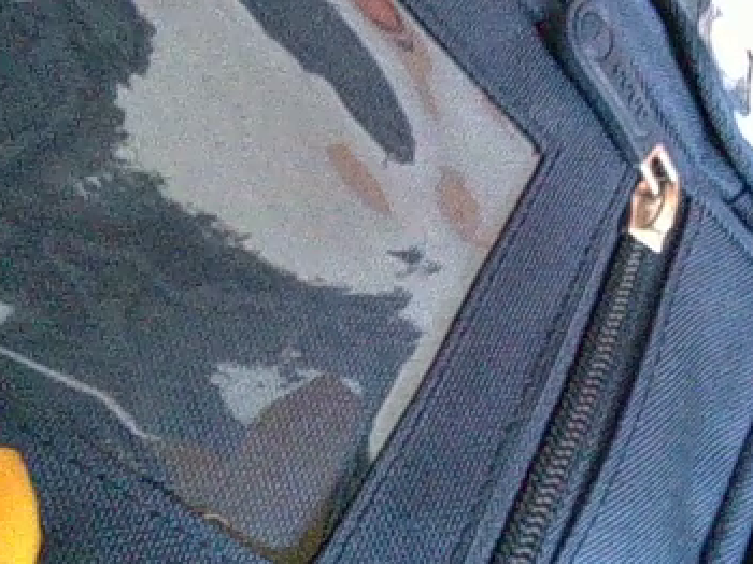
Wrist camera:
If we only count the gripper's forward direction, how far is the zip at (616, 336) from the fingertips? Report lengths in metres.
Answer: 0.048 meters.
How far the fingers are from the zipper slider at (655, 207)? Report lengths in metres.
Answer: 0.086 meters.
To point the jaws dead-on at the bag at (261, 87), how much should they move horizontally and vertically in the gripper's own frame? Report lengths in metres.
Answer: 0.019 meters left; 0.033 meters up.
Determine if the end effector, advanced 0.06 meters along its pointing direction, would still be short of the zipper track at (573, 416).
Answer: No.
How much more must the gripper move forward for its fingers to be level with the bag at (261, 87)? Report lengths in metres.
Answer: 0.041 meters.
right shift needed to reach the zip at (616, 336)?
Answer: Yes.
